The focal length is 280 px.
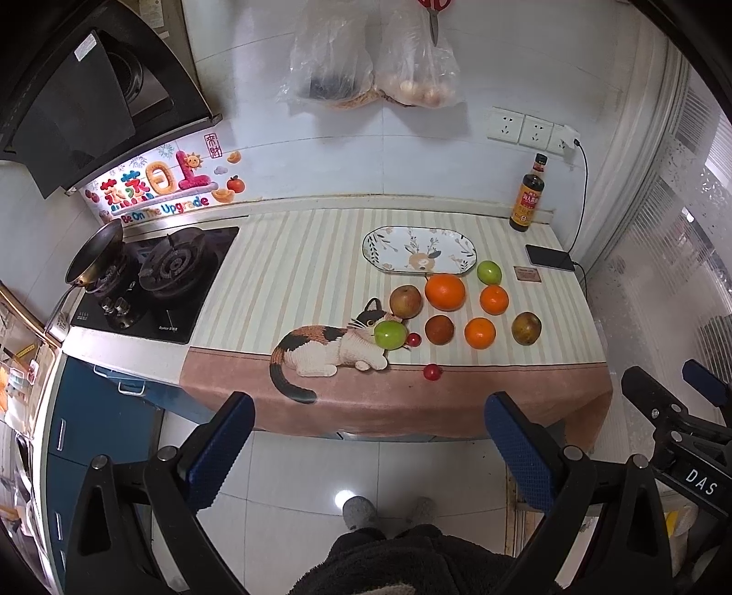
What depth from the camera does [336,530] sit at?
0.921 meters

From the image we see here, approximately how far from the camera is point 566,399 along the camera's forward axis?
0.464 m

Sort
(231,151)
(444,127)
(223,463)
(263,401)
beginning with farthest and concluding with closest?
(231,151), (444,127), (263,401), (223,463)

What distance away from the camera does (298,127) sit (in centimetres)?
58.1

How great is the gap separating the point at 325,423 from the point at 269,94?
77.7 centimetres

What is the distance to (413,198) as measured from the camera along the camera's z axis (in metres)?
0.751

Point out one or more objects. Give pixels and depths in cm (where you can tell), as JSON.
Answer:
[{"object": "charging phone", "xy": [549, 257], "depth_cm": 66.1}, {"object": "pan", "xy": [94, 252]}, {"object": "gas stove", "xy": [151, 279], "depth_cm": 63.0}, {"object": "small card", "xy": [527, 273], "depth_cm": 63.8}, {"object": "empty oval patterned plate", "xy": [389, 263], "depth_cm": 65.5}, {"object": "soy sauce bottle", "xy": [527, 195], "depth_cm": 62.7}]

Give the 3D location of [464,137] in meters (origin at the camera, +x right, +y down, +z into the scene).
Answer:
(0.243, -0.438, 0.579)

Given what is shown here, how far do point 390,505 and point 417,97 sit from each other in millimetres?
1361

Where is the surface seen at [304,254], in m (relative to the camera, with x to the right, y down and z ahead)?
(-0.161, -0.144, 0.693)

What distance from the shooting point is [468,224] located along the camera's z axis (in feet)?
2.446

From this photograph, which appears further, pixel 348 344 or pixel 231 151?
pixel 231 151

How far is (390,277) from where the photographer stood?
0.642m

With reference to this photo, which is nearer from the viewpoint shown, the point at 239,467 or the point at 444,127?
the point at 444,127

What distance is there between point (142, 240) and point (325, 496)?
4.267ft

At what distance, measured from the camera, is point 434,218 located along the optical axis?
0.759 metres

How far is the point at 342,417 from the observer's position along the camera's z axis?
0.524 metres

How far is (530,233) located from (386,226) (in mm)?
444
